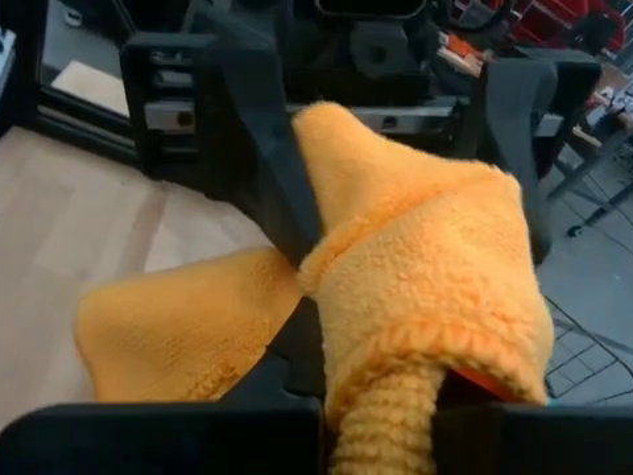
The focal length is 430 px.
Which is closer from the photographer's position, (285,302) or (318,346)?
(318,346)

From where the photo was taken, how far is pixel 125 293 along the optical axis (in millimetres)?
122

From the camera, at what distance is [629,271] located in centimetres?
370.3

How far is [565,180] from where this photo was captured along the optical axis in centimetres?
336.7

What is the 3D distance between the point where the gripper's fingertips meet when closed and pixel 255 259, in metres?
0.03

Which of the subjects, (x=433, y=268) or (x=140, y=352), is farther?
(x=140, y=352)

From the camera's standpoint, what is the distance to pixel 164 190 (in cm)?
50.4

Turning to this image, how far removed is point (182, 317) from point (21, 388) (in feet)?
0.87

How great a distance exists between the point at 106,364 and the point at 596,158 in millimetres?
3701

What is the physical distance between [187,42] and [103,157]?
40.9 centimetres

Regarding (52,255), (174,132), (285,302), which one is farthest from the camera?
(52,255)

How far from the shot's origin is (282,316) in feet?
0.37

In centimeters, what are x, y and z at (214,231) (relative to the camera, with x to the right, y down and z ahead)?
(-12.2, -0.7, 50.3)

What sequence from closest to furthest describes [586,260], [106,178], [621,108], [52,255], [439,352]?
[439,352], [52,255], [106,178], [621,108], [586,260]

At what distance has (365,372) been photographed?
6.6cm

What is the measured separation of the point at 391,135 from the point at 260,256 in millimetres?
86

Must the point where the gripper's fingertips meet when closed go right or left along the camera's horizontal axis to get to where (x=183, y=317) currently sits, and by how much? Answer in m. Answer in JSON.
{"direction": "left", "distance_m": 0.041}

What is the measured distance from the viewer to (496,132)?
0.14 meters

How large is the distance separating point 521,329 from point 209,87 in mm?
113

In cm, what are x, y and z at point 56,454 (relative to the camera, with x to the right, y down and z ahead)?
(-2.2, 1.8, 3.4)

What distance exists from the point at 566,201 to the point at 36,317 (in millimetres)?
4243

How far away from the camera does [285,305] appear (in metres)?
0.11

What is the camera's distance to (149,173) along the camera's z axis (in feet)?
0.56

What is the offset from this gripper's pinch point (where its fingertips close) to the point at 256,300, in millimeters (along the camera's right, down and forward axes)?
(-20, -2, 7)

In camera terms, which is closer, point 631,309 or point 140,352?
point 140,352

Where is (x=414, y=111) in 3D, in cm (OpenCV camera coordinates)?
(3.9, -5.0, 17.2)

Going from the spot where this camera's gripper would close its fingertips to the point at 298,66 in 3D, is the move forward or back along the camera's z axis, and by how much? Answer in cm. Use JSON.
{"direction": "forward", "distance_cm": 5.2}
